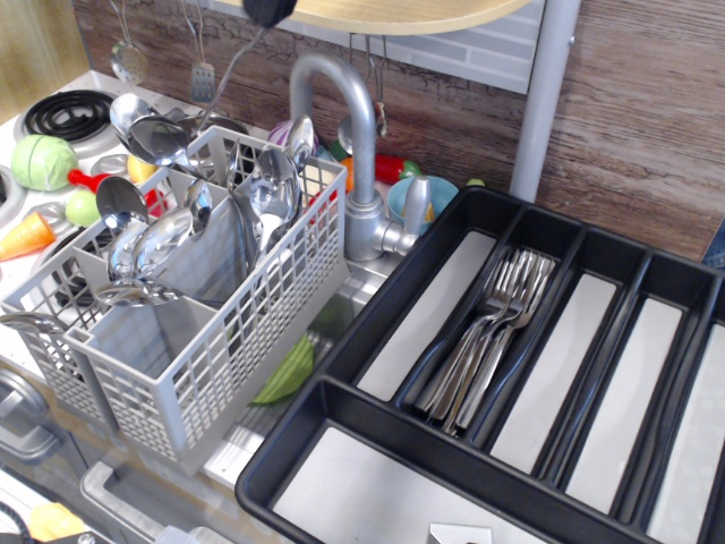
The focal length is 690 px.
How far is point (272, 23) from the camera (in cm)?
42.4
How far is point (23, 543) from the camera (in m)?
0.252
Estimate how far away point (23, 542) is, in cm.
25.2
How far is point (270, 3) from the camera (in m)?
0.416
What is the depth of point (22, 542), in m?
0.252
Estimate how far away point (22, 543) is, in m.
0.252
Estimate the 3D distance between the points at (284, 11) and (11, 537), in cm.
31.4
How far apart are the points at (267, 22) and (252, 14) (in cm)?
1.3
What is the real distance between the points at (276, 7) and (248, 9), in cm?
2.1
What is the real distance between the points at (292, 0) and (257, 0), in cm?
2.2
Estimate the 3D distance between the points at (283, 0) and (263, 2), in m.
0.031
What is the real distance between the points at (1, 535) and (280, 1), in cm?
31.5
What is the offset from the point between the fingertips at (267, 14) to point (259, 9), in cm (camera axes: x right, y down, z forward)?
-0.5, -0.3, 0.0
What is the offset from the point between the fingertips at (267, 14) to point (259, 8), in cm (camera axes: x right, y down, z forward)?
-0.5, -0.3, -0.1
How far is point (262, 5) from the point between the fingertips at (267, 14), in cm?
0.7
